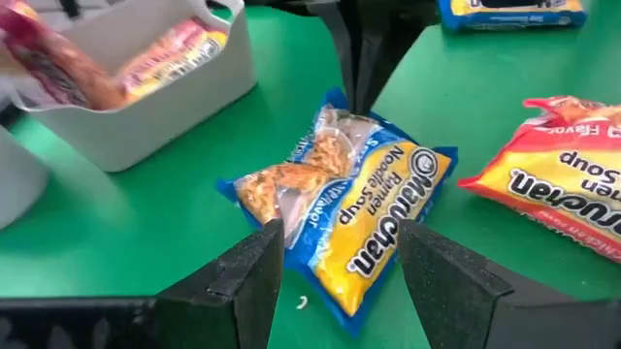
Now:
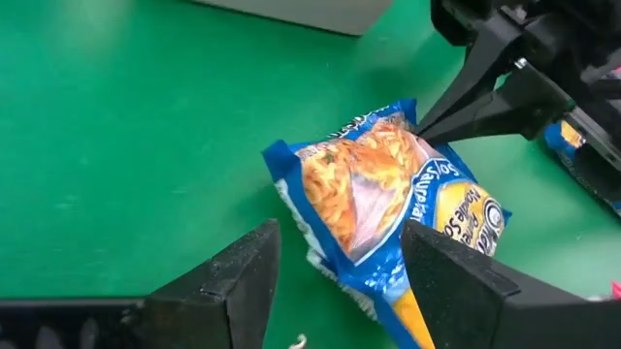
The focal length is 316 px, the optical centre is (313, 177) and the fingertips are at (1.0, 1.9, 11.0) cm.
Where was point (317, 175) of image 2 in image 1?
[251, 194]
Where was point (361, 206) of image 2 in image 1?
[284, 208]
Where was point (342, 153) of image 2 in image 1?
[271, 174]
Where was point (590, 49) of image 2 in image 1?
out of view
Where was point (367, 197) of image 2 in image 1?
[288, 201]
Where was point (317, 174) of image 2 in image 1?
[251, 193]
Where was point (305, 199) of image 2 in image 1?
[248, 211]
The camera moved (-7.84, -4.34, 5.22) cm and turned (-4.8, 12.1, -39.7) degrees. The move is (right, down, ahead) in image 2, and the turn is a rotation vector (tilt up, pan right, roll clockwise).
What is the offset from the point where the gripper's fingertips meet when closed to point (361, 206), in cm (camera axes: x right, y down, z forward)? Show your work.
Same point in image 1: (284, 208)
Lens distortion: small
Corrected for the turn = (284, 208) rotated by (4.8, -12.1, 39.7) degrees = (215, 134)
Disparity in x = 215 - 361 = -146 px
Pixels from centre = 215 - 313 = -98 px
Depth = (focal length * move right - pixels from centre * move ahead) / disparity = (316 * (-7.84) - (-98) * 5.22) / (-146) = (-2477.44 - (-511.56)) / (-146) = -1965.88 / (-146) = 13.5 cm
Right of the camera = (x - centre x) * depth / focal length = (361 - 313) * 13.5 / 316 = 2.1 cm
Down from the camera = (y - centre y) * depth / focal length = (206 - 177) * 13.5 / 316 = 1.2 cm
Offset = (right, down, depth) - fingertips = (2.1, 1.2, 13.5) - (1.0, 1.9, 11.0) = (1.1, -0.7, 2.5) cm
Between the fingers? no
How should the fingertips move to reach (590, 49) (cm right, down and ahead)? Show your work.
Same point in image 1: out of view, so can't triangulate
Estimated depth ~ 17.3 cm
Right of the camera ~ 15.4 cm
Down from the camera ~ -7.1 cm
Offset = (right, down, depth) - fingertips = (15.4, -7.1, 17.3) - (1.0, 1.9, 11.0) = (14.4, -9.0, 6.3) cm
Between the fingers? no
